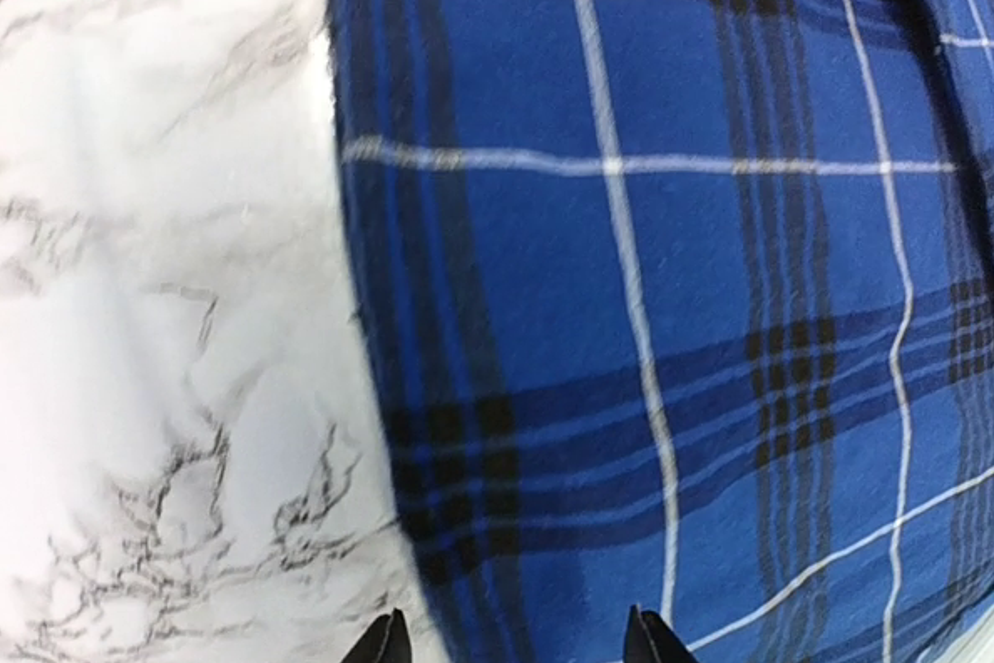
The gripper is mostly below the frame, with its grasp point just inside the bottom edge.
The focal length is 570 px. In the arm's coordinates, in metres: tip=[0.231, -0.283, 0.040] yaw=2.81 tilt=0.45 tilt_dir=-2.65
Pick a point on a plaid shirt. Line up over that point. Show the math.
Plaid shirt: at (693, 195)
Where the gripper would land: (478, 573)
Error right in the picture ≈ 0.055 m
Error up in the picture ≈ 0.084 m
Picture right, in the arm's axes = (cos(yaw), sin(yaw)) = (cos(2.81), sin(2.81)) = (-0.946, 0.326)
Picture up, in the arm's axes = (-sin(yaw), cos(yaw)) = (-0.326, -0.946)
Move = error right × picture right + error up × picture up = 0.055 × (-0.946, 0.326) + 0.084 × (-0.326, -0.946) = (-0.079, -0.062) m
Target = tip + move = (0.231, -0.283) + (-0.079, -0.062) = (0.152, -0.345) m
Length of the move = √((-0.079)² + (-0.062)²) = 0.100 m
Lined up before the move (within 0.02 m)? 0.100 ≥ 0.02, so no
